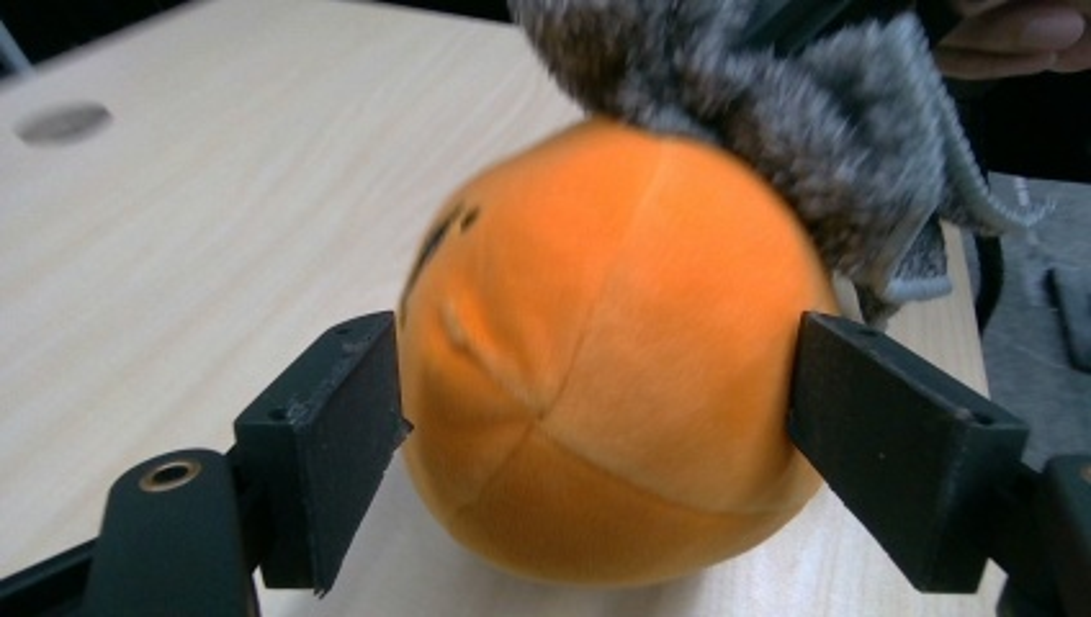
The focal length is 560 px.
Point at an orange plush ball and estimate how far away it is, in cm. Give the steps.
Position in the image: (618, 276)
Edge pixels: (593, 582), (633, 128)
Size in the image = sqrt((633 - 593)**2 + (582 - 128)**2) = 456 px
Actual size ~ 8.9 cm
Distance from the camera = focal length * actual size / size in the image = 560 * 8.9 / 456 = 10.9 cm
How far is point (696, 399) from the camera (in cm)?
10.4
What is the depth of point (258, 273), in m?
0.26
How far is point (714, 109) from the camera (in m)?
0.12
